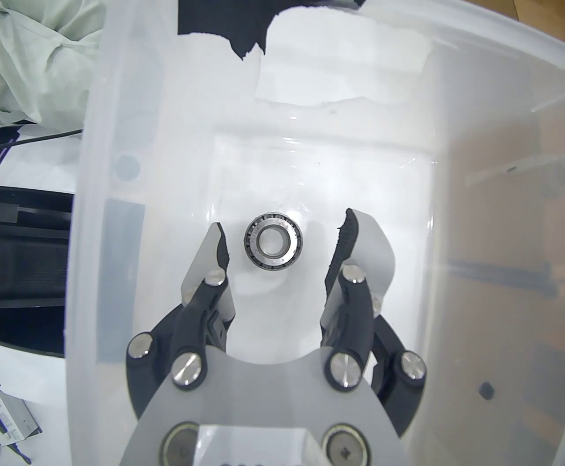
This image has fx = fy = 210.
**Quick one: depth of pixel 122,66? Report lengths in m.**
0.068 m

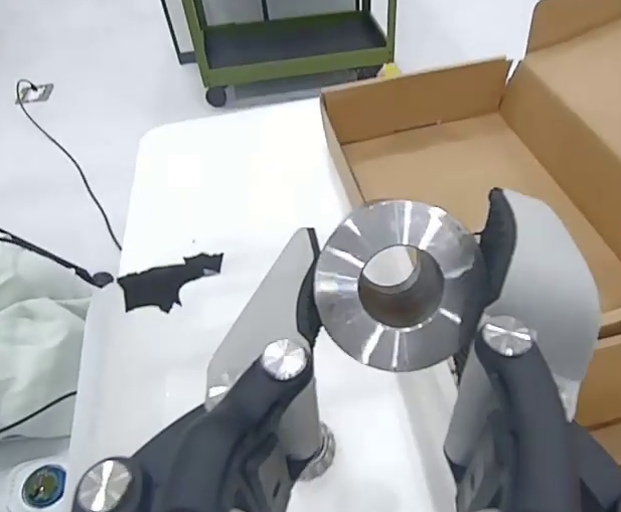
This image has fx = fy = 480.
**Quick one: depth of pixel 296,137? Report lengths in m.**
0.539 m

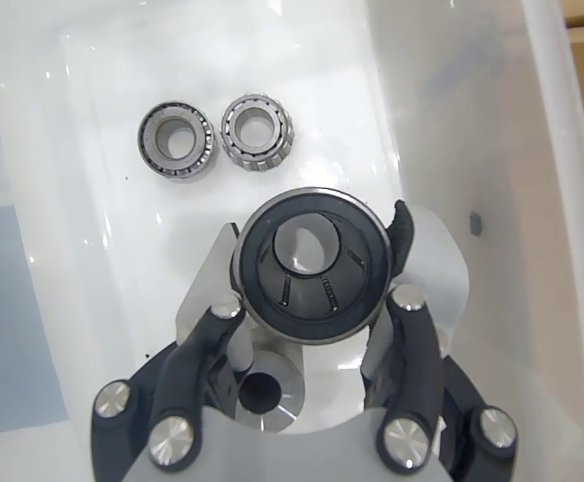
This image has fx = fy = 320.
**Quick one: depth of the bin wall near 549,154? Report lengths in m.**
0.077 m

